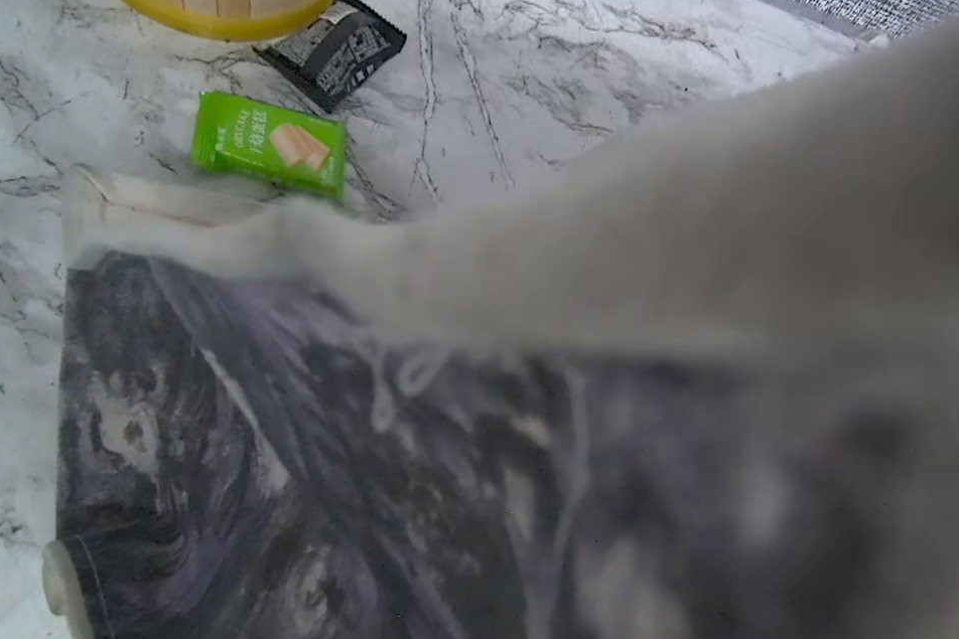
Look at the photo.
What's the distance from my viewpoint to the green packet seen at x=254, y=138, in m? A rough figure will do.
About 0.37 m
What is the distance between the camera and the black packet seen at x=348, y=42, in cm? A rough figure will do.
About 41 cm
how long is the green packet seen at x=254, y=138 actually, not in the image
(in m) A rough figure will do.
About 0.08 m
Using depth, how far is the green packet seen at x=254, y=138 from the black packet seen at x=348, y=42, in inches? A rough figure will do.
About 3 in
